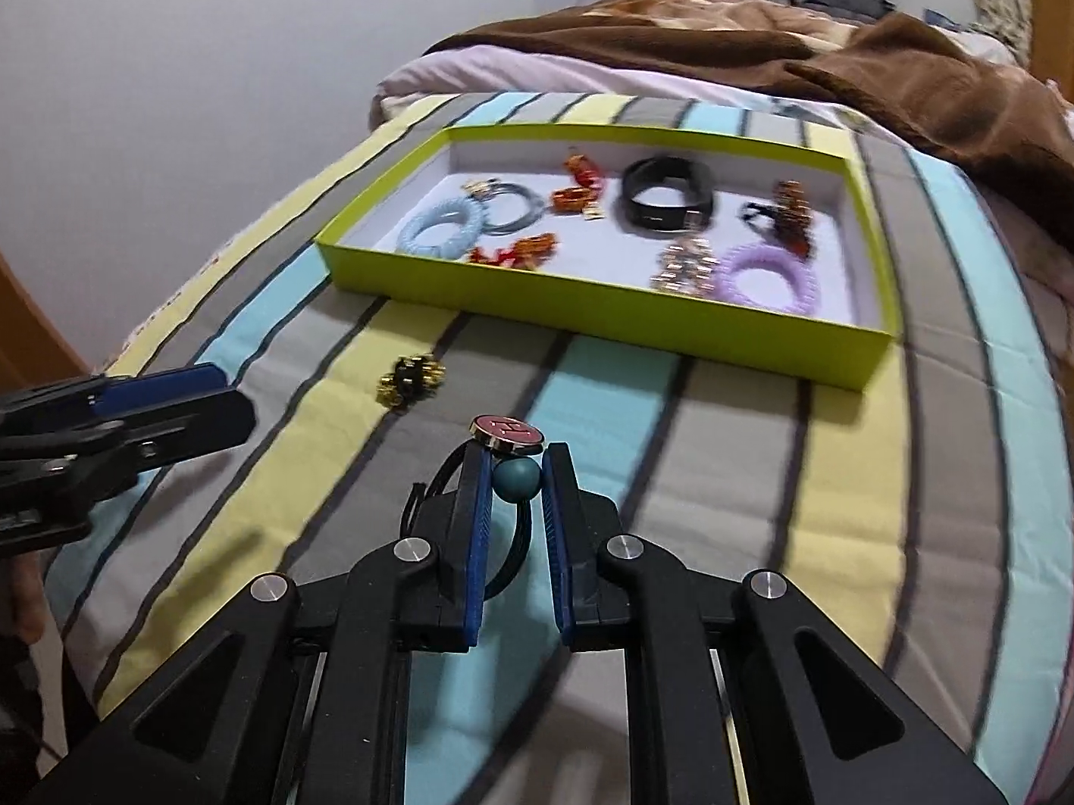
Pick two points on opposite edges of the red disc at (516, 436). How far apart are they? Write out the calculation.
Real size ≈ 2.0 cm
Endpoints: (470, 430), (543, 440)
Apparent size = √((543 - 470)² + (440 - 430)²) = 74 px
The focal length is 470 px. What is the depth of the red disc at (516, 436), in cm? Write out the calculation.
Distance from the camera = focal length · real size / apparent size = 470 · 2.0 / 74 = 12.7 cm
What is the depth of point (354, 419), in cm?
18.9
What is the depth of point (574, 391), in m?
0.178
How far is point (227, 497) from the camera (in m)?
0.169
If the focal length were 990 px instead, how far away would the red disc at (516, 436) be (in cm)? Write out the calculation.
Distance from the camera = focal length · real size / apparent size = 990 · 2.0 / 74 = 26.8 cm
